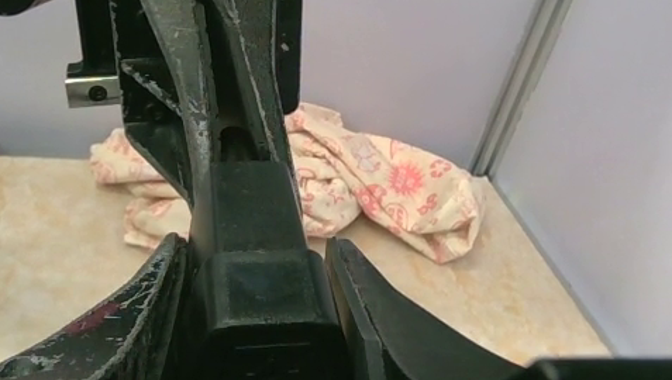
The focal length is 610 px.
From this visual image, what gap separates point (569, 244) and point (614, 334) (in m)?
0.13

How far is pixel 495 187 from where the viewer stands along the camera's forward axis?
968 mm

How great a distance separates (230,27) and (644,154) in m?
0.67

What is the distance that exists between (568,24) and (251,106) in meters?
0.78

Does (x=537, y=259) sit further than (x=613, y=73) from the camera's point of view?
Yes

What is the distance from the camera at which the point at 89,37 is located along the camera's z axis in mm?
186

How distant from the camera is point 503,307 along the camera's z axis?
71.8 cm

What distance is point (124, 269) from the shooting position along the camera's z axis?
0.63 metres

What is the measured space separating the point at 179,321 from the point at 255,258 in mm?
17

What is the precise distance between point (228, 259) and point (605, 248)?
73.7 centimetres

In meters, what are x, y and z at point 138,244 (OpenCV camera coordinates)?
(-0.216, 0.059, 0.654)

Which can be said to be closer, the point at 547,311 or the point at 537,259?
the point at 547,311

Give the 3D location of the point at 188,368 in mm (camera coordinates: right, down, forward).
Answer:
(-24, 29, 97)

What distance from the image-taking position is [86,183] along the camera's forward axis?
72.7 cm

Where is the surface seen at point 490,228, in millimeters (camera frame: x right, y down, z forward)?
(206, 51, 839)

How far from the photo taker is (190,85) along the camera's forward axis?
0.14 metres

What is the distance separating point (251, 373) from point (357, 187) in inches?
25.73

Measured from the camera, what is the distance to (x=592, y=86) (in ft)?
2.57

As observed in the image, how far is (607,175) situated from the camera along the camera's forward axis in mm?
754

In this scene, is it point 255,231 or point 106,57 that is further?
point 106,57

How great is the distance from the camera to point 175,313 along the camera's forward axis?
104 millimetres

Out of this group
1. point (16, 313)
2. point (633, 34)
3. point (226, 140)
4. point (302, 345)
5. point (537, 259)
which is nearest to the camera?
point (302, 345)

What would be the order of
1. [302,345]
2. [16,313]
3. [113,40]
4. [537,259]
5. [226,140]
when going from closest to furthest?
[302,345] → [226,140] → [113,40] → [16,313] → [537,259]
